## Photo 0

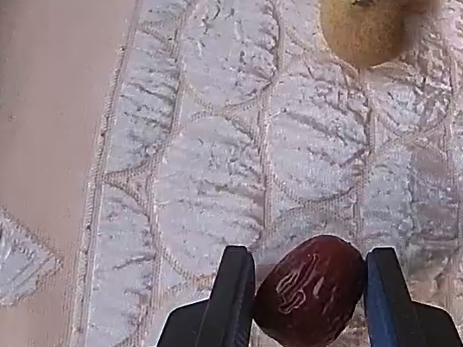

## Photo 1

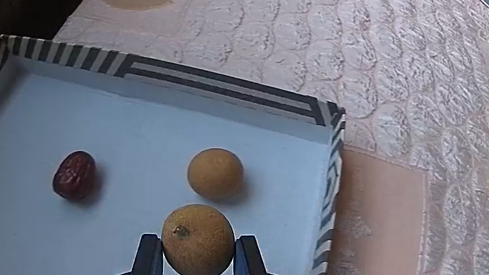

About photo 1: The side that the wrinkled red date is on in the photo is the left.
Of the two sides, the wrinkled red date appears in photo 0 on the right.
